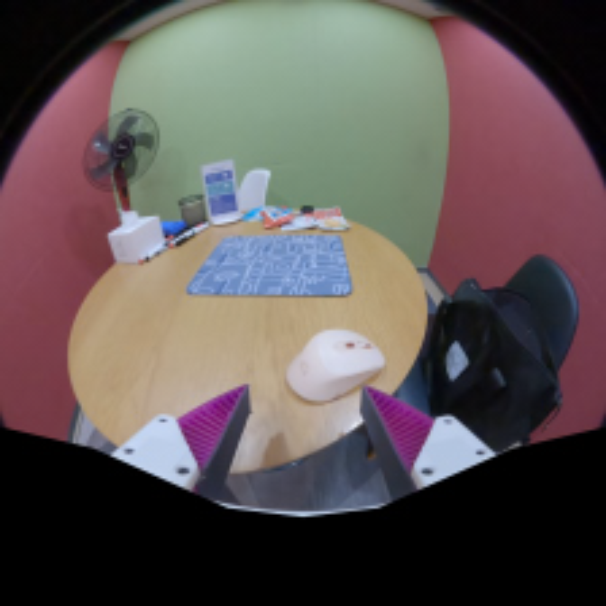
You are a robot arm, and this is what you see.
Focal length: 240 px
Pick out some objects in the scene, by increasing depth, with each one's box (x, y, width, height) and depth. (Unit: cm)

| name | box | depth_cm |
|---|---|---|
| white computer mouse | [287, 330, 97, 70] | 23.3 |
| blue mouse pad | [187, 235, 165, 63] | 45.1 |
| white tissue box | [108, 211, 57, 51] | 48.1 |
| white sign stand | [200, 160, 43, 65] | 60.5 |
| red snack packet | [260, 211, 35, 19] | 63.4 |
| dark mesh pen holder | [179, 195, 27, 32] | 64.0 |
| white chair | [238, 168, 33, 46] | 106.9 |

